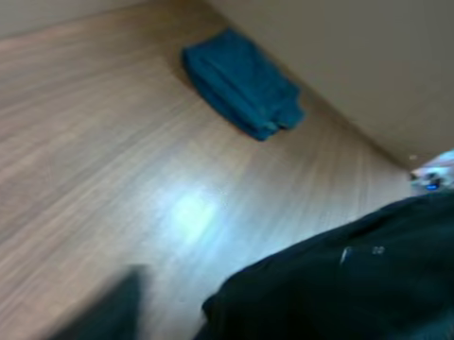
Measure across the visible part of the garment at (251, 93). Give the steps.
Physical size: about 23.8 cm
Endpoints: (201, 43), (285, 127)
Apparent size = sqrt((285 - 201)^2 + (127 - 43)^2) = 119 px
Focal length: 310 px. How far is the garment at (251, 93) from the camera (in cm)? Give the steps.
Distance = focal length * physical size / apparent size = 310 * 23.8 / 119 = 62.0 cm
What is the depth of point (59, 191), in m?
0.344
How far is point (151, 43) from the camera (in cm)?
59.1
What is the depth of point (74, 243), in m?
0.321
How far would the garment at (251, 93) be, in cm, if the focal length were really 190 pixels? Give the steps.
Distance = focal length * physical size / apparent size = 190 * 23.8 / 119 = 38.0 cm
